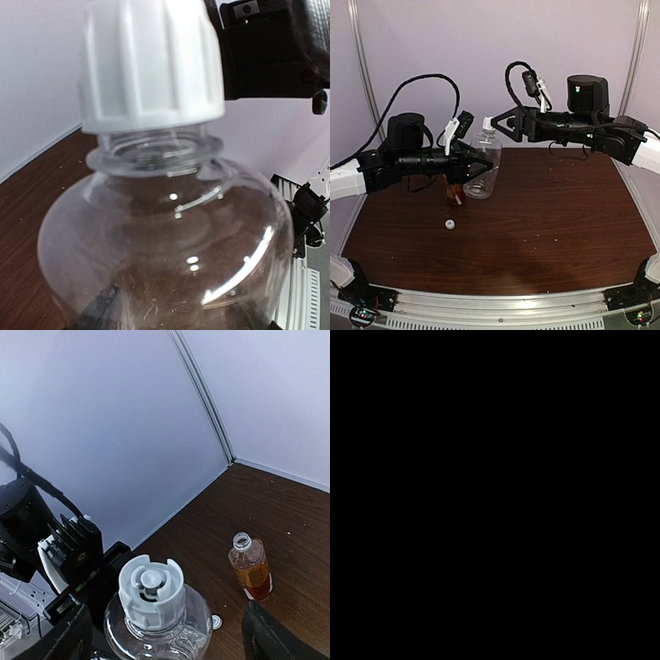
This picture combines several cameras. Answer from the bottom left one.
<question>Left or right of the gripper: the amber bottle at (251, 571)?</question>
<answer>right</answer>
<question>How far ahead along the tool axis is the amber bottle at (251, 571) from the TCP?</question>
<answer>22.3 cm</answer>
